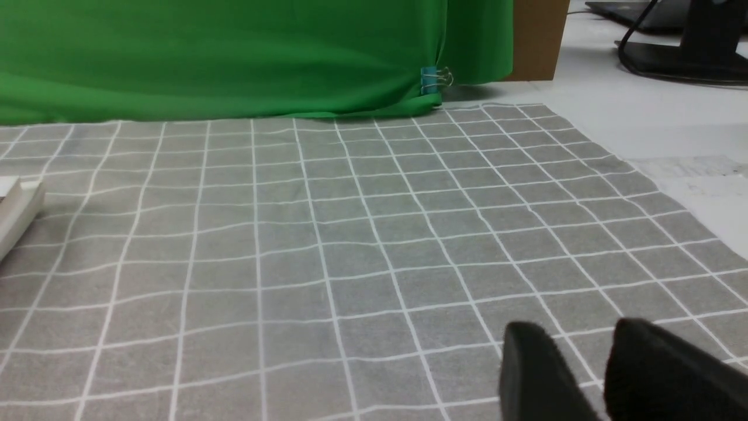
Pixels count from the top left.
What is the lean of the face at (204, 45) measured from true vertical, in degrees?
0
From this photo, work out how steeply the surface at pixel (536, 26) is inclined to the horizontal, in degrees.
89
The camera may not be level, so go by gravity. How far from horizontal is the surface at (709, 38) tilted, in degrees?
89
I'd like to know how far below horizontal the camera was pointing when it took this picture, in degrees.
32
